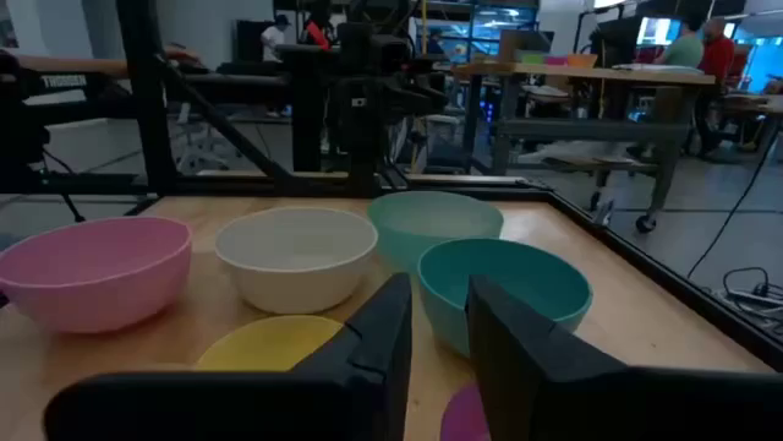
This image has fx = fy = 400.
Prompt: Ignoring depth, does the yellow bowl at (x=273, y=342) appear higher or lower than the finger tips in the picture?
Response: lower

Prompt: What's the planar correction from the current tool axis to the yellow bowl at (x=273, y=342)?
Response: 11.1 centimetres left / 15.4 centimetres down

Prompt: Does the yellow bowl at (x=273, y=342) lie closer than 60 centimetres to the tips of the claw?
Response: yep

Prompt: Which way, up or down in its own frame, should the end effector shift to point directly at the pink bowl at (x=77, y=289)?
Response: down

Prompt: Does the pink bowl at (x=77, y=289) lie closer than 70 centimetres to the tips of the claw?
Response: yep

